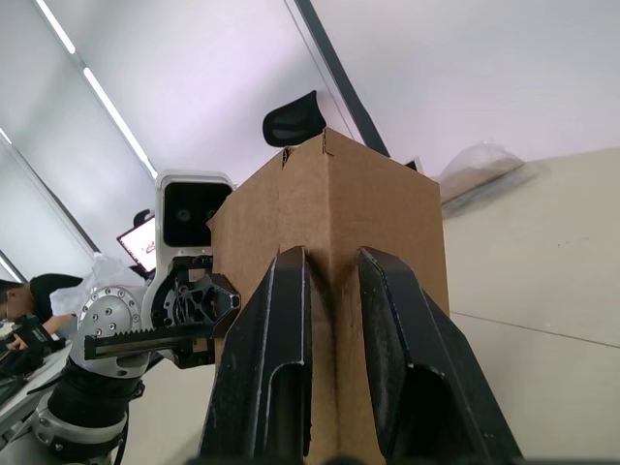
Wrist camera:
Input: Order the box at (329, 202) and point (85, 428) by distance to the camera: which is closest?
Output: Going with the box at (329, 202).
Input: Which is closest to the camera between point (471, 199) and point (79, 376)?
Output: Should be point (79, 376).
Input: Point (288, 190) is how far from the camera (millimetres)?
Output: Point (288, 190) sits about 116 mm away.
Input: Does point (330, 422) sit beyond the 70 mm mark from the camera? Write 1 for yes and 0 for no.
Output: 1
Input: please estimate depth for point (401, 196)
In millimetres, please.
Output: 128 mm or so.
